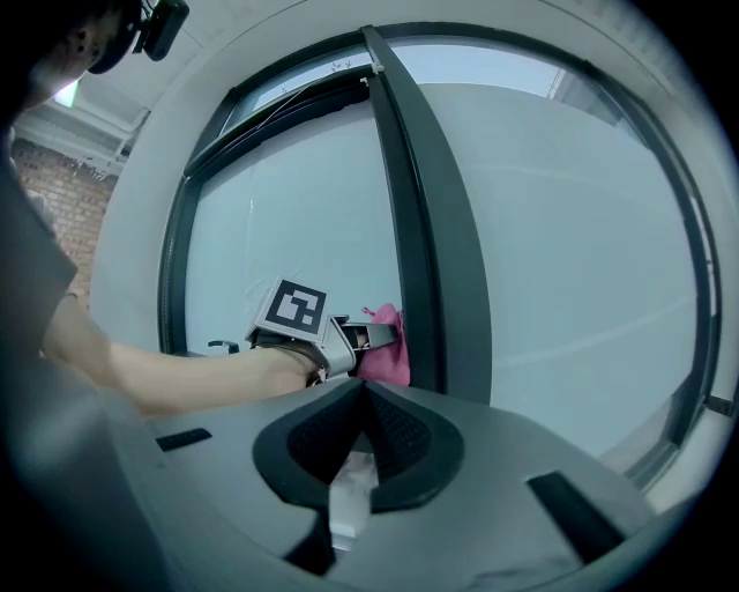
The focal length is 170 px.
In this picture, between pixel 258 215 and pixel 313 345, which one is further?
pixel 258 215

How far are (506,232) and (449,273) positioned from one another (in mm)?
203

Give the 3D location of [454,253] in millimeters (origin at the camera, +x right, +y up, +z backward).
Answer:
(122, 52, -218)

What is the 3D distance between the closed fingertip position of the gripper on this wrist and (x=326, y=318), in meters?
0.087

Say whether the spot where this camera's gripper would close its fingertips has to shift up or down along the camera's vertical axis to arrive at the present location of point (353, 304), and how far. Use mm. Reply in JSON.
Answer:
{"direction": "up", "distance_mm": 28}

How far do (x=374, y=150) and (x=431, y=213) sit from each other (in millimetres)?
283

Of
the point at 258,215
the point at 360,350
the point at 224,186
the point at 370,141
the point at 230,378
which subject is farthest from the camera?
the point at 224,186

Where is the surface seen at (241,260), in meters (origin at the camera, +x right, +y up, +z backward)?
(-0.348, 0.088, -0.431)

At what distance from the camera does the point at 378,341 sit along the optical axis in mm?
232

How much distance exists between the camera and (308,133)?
1.375 feet

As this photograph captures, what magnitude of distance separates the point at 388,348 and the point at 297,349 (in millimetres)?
127

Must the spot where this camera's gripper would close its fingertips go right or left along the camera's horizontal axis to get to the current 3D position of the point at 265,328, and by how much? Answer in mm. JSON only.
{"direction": "left", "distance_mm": 89}

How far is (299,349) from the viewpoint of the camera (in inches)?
6.78

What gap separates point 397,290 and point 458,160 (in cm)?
33.2

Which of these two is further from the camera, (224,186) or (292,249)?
(224,186)

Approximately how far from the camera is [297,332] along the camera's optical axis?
163 mm

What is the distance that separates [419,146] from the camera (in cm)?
23.7

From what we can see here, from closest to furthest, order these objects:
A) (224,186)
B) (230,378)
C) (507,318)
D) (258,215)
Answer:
(230,378), (507,318), (258,215), (224,186)

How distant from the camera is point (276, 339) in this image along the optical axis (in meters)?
0.174

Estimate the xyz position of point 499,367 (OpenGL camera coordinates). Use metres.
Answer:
(0.254, -0.142, -0.266)

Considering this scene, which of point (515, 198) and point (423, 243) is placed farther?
point (515, 198)

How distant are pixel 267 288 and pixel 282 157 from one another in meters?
0.410

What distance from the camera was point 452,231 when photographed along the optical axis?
0.722 feet

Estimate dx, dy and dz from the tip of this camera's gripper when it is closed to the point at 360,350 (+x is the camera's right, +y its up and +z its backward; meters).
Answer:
(0.002, -0.025, -0.118)

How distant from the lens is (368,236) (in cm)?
34.9

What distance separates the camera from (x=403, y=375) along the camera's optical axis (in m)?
0.228

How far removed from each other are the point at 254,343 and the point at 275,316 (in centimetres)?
5.0
